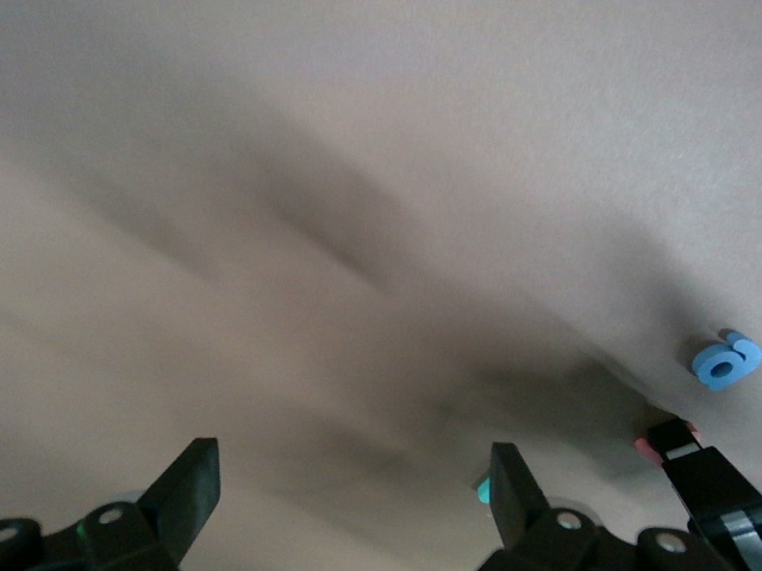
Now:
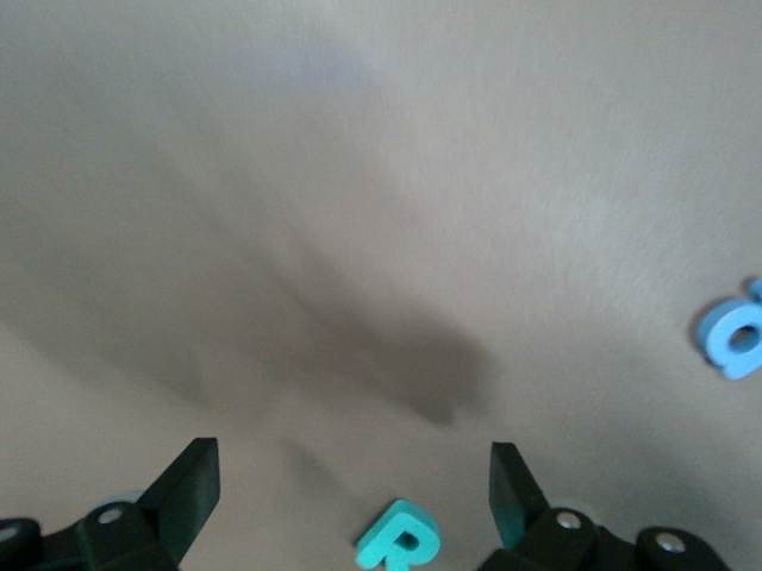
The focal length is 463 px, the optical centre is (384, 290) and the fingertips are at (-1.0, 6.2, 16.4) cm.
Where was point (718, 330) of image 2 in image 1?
[706, 364]
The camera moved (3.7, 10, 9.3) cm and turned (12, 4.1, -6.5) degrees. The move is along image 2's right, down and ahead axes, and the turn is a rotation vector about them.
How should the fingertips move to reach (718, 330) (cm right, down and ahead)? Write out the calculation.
Match in image 1: (706, 364)
Lens distortion: small
With the camera's turn undone = (706, 364) rotated by (-12, -4.1, 6.5) degrees = (662, 498)
Parallax in y = 498 - 330 = 168 px
Pixels from centre = 498 - 290 = 208 px
Depth = (focal length × move down - pixels from centre × move ahead) / parallax = (463 × 10 - 208 × 9.3) / 168 = (4630 - 1934.4) / 168 = 2695.6 / 168 = 16.0 cm
Right of the camera ≈ 11.7 cm
Down from the camera ≈ 1.4 cm
Offset = (right, down, depth) - fingertips = (11.7, 1.4, 16.0) - (-1.0, 6.2, 16.4) = (12.7, -4.8, -0.4) cm
Is that point where the fingertips would close? no
